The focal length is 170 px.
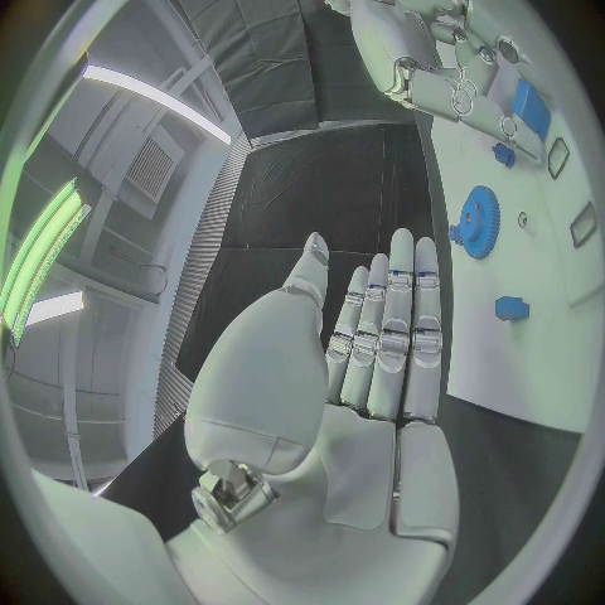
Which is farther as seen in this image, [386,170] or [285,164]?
[285,164]

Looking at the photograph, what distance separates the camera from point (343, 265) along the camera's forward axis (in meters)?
0.737

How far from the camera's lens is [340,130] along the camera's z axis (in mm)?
909

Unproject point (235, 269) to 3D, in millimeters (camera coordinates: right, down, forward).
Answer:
(-438, -182, 1002)

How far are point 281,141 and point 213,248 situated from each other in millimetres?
875

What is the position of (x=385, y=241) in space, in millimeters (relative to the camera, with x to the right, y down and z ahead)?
(351, -225, 677)

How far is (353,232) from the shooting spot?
2.436ft

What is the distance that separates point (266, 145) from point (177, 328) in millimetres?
1479

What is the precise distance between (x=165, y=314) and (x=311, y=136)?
5.931ft

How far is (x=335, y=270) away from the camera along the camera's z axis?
0.747m

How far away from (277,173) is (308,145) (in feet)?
0.870

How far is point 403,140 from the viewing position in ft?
2.378

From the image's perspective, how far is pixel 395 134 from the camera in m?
0.755

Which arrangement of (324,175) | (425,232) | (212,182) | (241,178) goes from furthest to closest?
(212,182) > (241,178) > (324,175) > (425,232)

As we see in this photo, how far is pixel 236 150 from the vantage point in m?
1.493

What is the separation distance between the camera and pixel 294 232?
0.873 metres

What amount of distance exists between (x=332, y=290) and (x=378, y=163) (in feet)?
2.089

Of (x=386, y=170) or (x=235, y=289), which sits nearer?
(x=386, y=170)

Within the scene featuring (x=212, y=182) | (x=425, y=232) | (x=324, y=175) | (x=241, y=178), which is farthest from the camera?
(x=212, y=182)

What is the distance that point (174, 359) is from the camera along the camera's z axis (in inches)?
47.12

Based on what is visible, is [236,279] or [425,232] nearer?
[425,232]

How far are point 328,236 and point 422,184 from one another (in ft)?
1.761

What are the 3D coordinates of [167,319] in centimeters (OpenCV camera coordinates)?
(-134.1, 11.0, 133.0)
